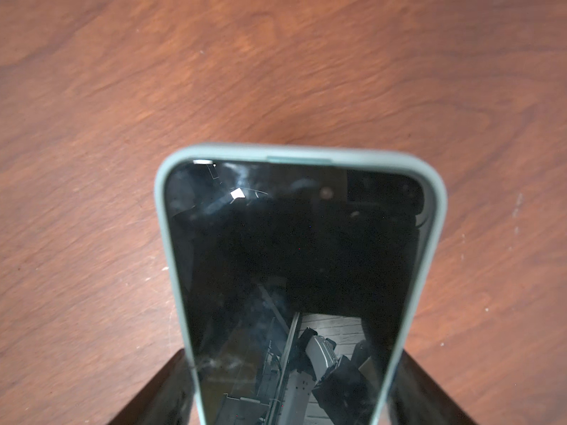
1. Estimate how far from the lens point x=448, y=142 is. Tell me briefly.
Maybe 4.7 inches.
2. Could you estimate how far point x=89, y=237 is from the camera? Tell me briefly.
Roughly 4.6 inches from the viewpoint.
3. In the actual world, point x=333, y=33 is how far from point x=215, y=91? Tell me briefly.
My estimate is 2.2 inches.
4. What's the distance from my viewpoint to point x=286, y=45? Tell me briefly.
I'd estimate 4.0 inches.
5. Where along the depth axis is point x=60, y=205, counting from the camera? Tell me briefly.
The depth is 4.4 inches.
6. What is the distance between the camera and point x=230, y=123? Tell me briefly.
The camera is 4.3 inches from point x=230, y=123.
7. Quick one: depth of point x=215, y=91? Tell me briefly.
Around 4.1 inches.
